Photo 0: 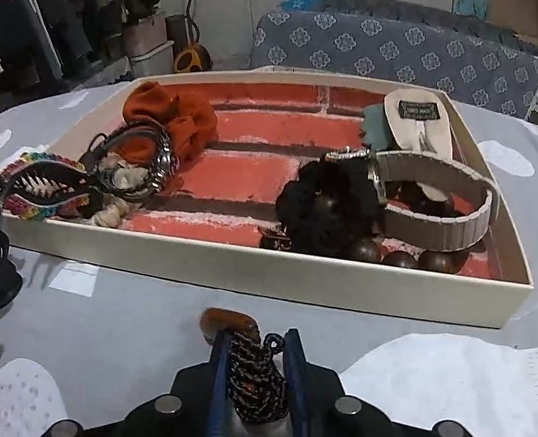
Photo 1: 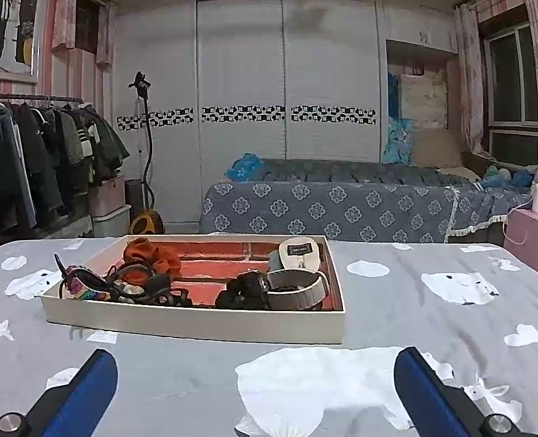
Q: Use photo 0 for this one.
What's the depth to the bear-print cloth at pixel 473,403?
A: 4.3 inches
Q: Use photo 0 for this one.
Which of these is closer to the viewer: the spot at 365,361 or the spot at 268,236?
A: the spot at 365,361
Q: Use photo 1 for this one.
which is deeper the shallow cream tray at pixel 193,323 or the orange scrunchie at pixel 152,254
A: the orange scrunchie
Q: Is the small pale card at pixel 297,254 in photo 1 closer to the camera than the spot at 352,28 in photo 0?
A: yes
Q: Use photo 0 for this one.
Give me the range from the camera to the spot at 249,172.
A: 9.4 inches
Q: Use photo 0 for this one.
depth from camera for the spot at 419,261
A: 6.0 inches
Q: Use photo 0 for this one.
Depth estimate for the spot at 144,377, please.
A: 5.1 inches
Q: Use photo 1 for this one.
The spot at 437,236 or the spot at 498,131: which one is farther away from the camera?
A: the spot at 498,131
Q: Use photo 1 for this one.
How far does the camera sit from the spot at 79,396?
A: 2.8 inches
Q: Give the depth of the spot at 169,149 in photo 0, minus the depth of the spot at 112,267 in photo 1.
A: -10.1 inches
